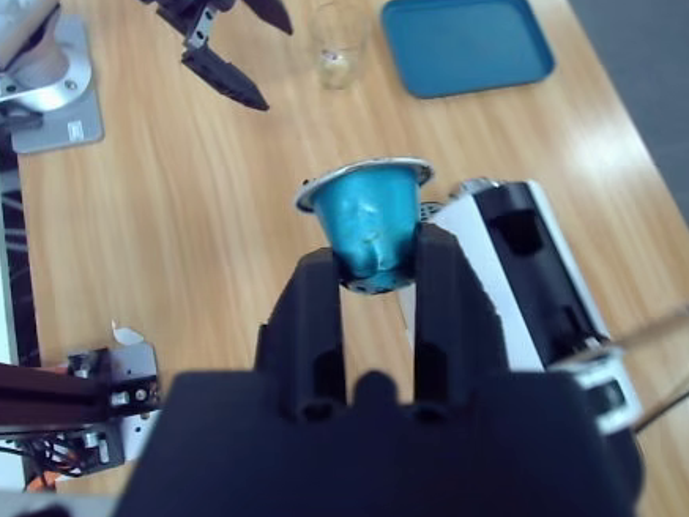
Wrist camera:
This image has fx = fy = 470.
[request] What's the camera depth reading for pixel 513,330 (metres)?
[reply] Roughly 0.325 meters.
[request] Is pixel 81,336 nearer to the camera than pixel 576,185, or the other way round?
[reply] Pixel 81,336.
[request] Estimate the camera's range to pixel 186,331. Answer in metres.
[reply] 0.511 meters.
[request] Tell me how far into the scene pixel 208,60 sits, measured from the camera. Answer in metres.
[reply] Pixel 208,60 sits about 0.374 meters away.
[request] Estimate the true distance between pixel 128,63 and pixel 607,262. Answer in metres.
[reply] 0.661 meters or so.
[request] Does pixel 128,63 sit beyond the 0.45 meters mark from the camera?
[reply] Yes
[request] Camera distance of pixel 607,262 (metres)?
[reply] 0.579 meters from the camera.
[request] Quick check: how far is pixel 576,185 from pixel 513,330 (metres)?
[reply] Roughly 0.375 meters.
